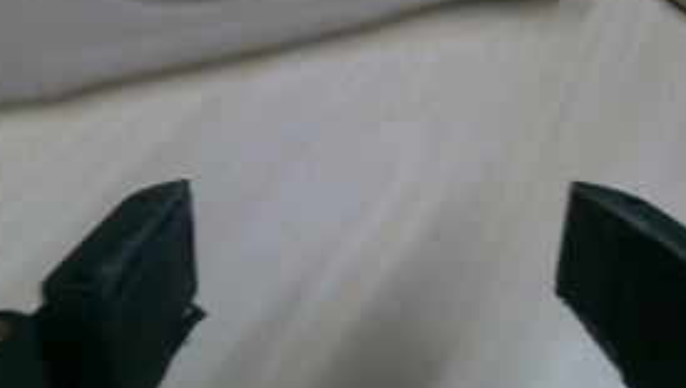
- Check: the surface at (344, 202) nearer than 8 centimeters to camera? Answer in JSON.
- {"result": false}
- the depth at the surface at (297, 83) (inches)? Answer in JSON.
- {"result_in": 7}
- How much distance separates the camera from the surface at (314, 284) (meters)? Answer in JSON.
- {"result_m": 0.14}
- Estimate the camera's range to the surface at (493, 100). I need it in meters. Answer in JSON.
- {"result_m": 0.17}
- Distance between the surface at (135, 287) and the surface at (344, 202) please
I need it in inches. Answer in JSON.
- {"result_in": 3}
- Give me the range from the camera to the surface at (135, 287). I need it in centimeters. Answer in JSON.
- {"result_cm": 7}
